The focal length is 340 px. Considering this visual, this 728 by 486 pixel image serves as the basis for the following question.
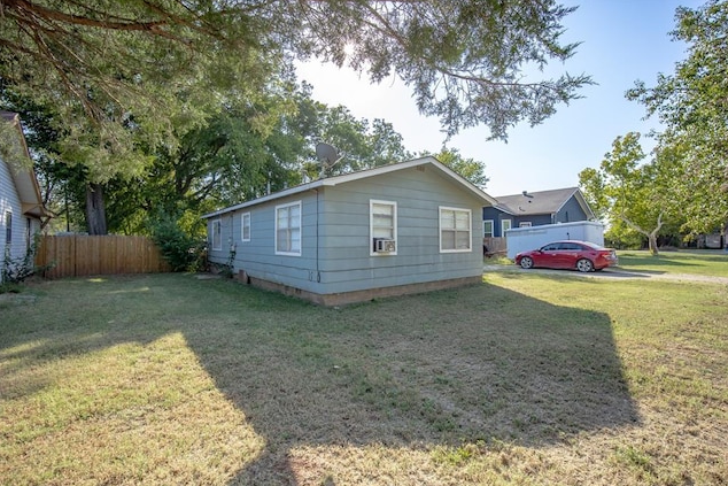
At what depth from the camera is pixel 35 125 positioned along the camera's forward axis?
14.5 m

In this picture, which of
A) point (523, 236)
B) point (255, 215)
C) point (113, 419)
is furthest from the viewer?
point (523, 236)

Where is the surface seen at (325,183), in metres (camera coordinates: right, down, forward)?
(-0.77, -1.19, 6.72)

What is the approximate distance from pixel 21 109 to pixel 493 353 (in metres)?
19.6

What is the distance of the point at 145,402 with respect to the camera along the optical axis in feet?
9.80

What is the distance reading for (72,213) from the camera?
20.8 meters

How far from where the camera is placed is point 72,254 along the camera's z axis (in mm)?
12656

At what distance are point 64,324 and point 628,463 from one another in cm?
746

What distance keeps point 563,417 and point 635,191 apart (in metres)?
26.2

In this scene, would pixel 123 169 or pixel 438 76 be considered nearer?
pixel 438 76

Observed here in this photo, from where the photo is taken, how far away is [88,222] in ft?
52.6

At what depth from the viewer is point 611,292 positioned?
8.41m

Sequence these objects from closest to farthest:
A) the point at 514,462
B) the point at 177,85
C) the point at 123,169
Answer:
1. the point at 514,462
2. the point at 177,85
3. the point at 123,169

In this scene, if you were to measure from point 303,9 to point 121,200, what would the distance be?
19.8 m

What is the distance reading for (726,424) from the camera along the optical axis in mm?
2671

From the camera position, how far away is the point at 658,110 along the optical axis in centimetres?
701

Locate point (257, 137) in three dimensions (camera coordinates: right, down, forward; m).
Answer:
(-5.69, -5.66, 18.04)

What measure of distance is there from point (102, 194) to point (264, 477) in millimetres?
19446

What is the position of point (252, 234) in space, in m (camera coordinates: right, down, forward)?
(-3.50, -0.25, 10.51)

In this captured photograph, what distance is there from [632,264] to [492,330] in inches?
588

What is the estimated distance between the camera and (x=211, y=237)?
14876 mm

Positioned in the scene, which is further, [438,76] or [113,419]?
[438,76]
